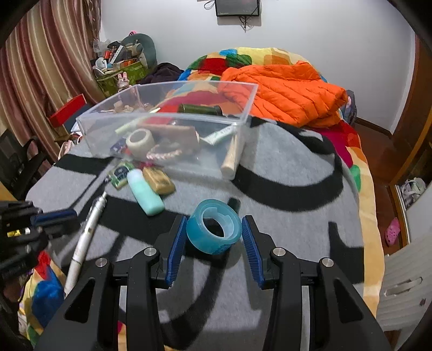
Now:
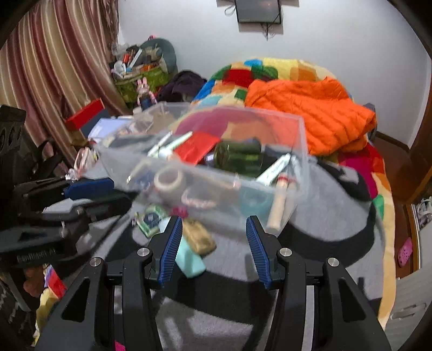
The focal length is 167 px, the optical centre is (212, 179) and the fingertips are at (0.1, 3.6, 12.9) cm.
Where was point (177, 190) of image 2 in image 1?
[144, 146]
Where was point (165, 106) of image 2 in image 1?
[139, 87]
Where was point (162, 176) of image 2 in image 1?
[133, 137]
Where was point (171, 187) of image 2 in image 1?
[139, 143]
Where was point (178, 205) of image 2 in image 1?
[146, 160]
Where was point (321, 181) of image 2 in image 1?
[279, 135]
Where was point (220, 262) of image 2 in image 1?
[179, 202]
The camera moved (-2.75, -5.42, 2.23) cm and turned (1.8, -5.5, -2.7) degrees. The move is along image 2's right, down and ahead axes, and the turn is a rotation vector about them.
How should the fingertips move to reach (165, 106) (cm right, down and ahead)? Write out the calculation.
In image 1: (139, 87)
Lens distortion: too large to triangulate
Estimated depth ~ 28.8 cm
Right of the camera ~ -8.9 cm
Down from the camera ~ -13.8 cm
From the fingertips = (right, down, depth) - fingertips = (-8.9, -13.8, 28.8) - (0.1, 3.6, 12.9) = (-9.0, -17.4, 15.9) cm
Would closing now pinch that exact spot? no
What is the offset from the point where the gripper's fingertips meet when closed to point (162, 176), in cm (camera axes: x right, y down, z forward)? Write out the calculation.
In image 1: (133, 137)
Lens distortion: too large to triangulate
Estimated depth ~ 16.2 cm
Right of the camera ~ -5.0 cm
Down from the camera ~ -0.2 cm
From the fingertips = (right, down, depth) - fingertips = (-5.0, -0.2, 16.2) - (0.1, 3.6, 12.9) = (-5.1, -3.8, 3.3) cm
Would closing now pinch that exact spot? no
